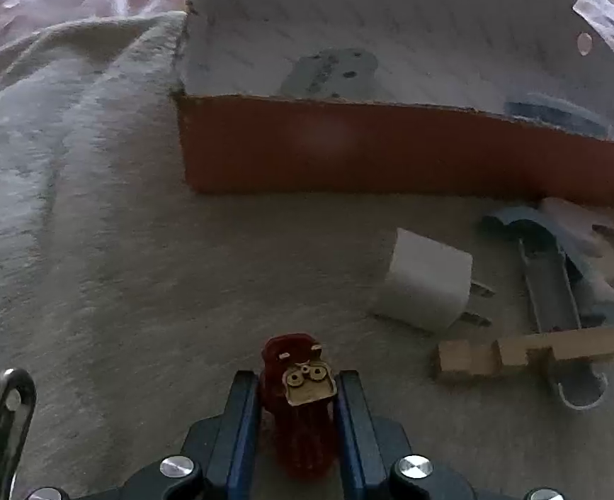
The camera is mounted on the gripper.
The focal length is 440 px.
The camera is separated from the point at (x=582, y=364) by 13 centimetres.
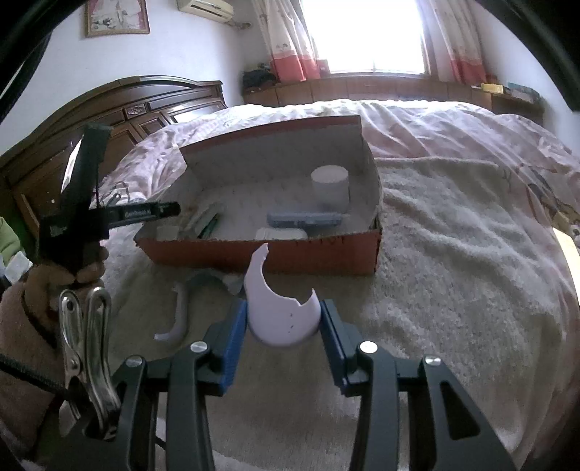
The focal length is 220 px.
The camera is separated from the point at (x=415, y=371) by 6 centimetres.
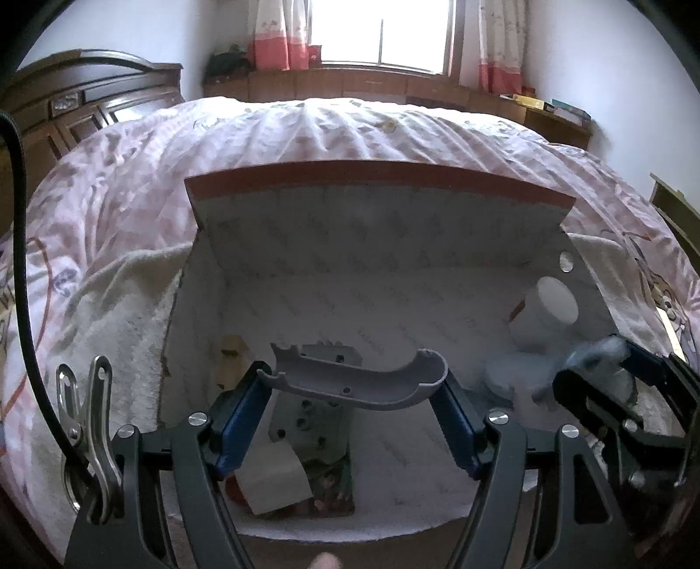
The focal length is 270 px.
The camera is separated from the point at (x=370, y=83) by 168 centimetres.
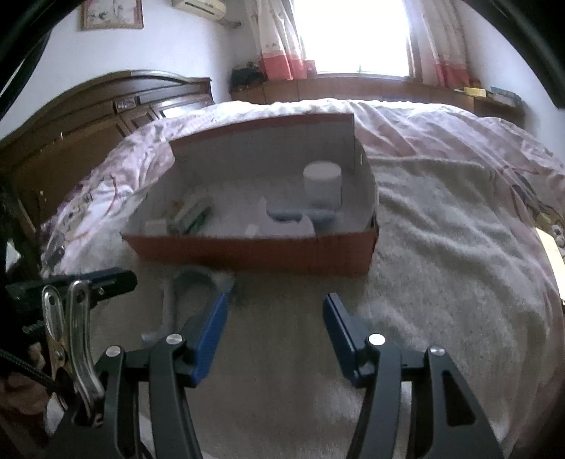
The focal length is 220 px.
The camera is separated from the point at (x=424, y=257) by 17 centimetres.
